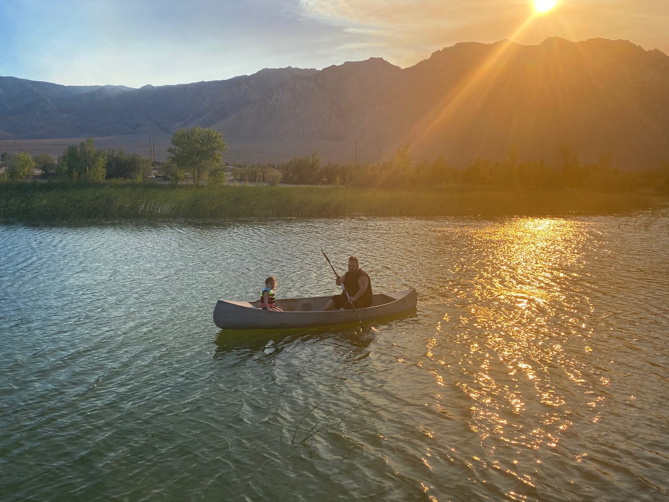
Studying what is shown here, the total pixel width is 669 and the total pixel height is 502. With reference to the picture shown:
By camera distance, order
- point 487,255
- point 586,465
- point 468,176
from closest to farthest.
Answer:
point 586,465
point 487,255
point 468,176

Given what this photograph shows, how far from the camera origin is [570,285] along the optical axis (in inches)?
819

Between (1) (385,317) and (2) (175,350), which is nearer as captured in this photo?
(2) (175,350)

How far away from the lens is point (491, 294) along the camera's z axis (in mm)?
19381

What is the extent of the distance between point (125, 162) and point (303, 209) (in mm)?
38800

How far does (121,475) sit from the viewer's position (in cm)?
823

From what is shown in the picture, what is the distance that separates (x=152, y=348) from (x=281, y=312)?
334 centimetres

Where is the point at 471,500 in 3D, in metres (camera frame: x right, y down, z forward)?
(1.94, 3.54, 7.68)

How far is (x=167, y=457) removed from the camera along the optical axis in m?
8.71

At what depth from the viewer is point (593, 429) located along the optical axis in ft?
31.5

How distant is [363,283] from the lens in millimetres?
16029

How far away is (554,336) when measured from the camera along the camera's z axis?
1475 cm

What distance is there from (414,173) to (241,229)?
108ft

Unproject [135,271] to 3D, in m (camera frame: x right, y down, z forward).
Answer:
(-8.29, 0.86, 22.58)

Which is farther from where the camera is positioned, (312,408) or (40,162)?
(40,162)

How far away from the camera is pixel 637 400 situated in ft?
35.3

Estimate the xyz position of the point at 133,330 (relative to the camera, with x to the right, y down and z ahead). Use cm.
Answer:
(-549, 217, 1479)

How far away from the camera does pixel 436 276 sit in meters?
22.3

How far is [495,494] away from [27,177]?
2460 inches

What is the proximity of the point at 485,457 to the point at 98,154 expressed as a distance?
63803 millimetres

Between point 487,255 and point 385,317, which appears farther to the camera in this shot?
point 487,255

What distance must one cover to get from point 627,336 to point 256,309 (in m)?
10.1

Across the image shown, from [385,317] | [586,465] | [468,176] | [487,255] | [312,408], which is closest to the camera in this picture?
[586,465]
